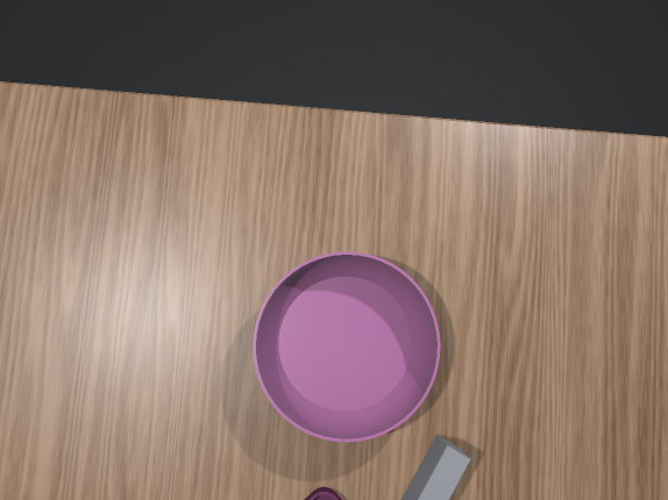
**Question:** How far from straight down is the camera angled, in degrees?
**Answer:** 6°.

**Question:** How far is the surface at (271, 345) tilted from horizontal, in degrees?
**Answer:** 57°.

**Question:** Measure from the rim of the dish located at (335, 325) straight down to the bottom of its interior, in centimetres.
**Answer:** 3.4 cm.

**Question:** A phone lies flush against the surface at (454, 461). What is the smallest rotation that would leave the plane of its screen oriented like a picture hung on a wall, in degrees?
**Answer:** 90°.

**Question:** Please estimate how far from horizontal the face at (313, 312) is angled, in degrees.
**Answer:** 0°.

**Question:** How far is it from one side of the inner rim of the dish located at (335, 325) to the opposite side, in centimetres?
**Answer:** 11.7 cm.

